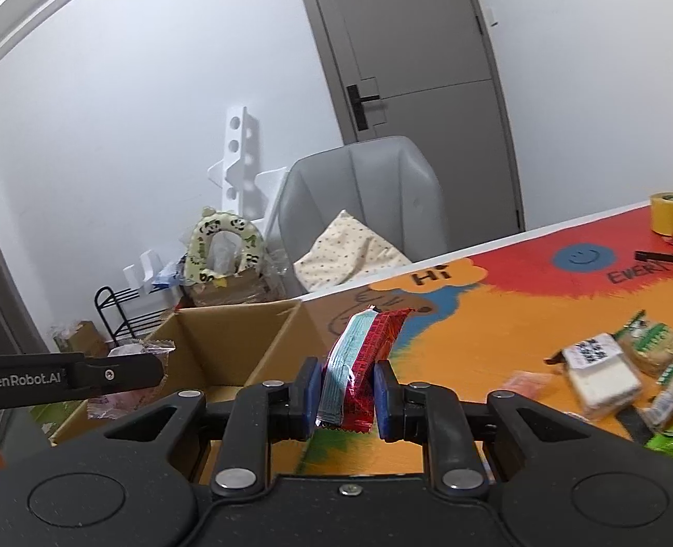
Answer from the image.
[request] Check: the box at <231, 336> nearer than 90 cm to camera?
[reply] yep
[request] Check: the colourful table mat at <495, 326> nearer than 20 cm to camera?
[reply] nope
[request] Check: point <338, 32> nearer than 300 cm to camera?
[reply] yep
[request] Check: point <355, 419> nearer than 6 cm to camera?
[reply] nope
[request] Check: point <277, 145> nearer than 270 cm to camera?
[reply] yep
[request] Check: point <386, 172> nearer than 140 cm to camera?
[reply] yep
